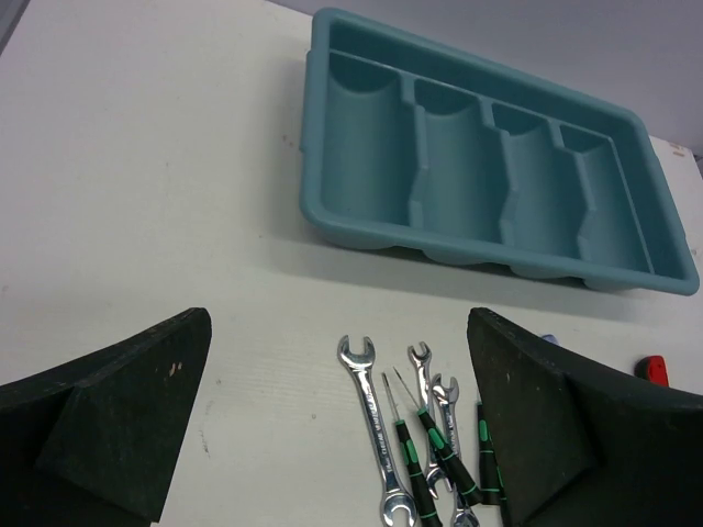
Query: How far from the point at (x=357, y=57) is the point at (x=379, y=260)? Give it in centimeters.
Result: approx. 26.0 centimeters
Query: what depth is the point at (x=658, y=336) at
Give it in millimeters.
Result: approx. 594 millimeters
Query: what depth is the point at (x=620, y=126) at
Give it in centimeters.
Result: approx. 63.9 centimeters
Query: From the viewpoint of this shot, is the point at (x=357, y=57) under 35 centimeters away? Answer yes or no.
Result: no
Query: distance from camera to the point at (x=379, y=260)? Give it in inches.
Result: approx. 19.0 inches
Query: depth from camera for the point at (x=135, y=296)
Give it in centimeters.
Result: approx. 38.1 centimeters
